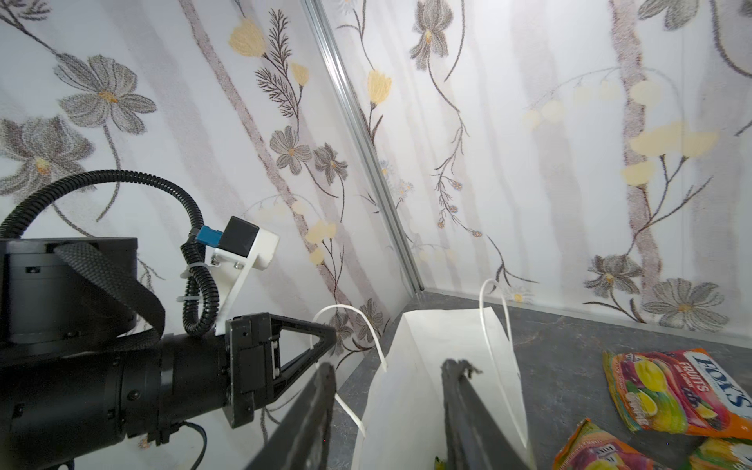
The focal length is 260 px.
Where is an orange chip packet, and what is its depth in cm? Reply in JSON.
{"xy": [675, 394], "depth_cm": 36.0}
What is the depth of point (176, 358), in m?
0.18
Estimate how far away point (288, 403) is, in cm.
57.0
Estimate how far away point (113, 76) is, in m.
0.41
